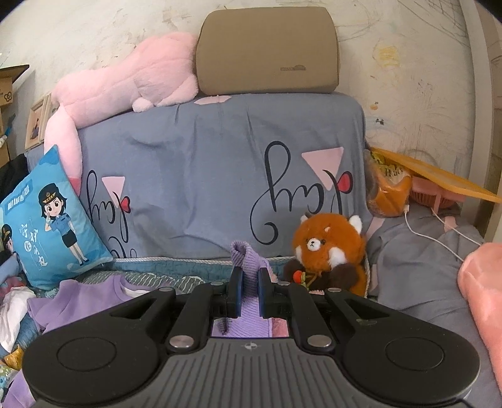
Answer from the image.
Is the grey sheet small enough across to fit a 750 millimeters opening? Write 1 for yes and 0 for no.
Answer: 1
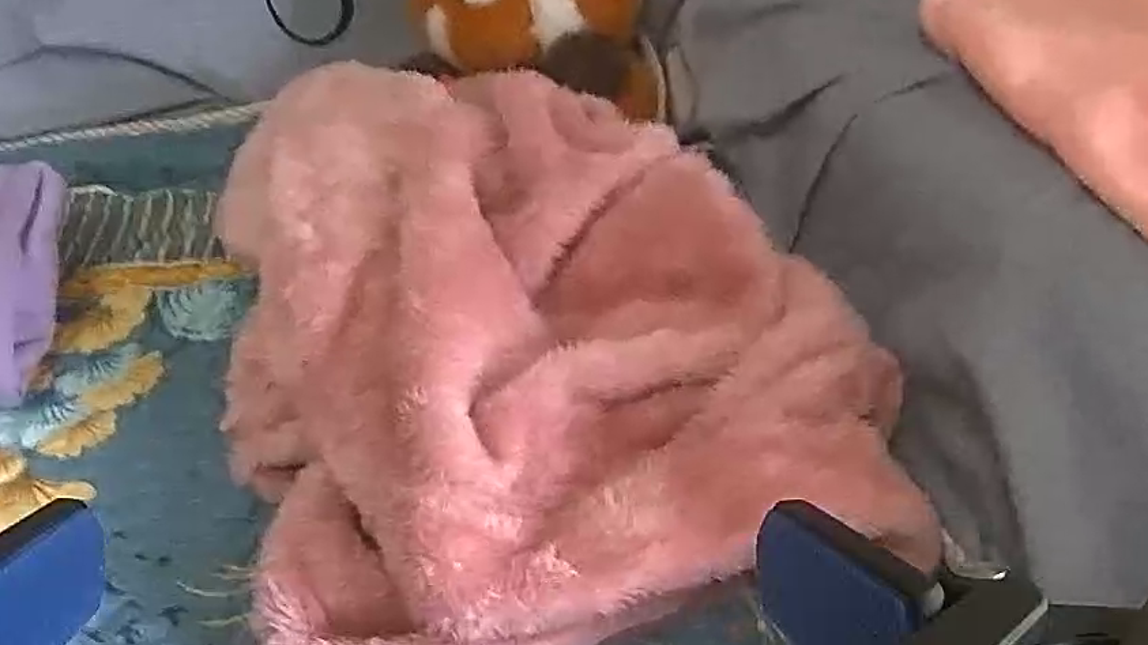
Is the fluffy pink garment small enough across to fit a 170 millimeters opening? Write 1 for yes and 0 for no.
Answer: 0
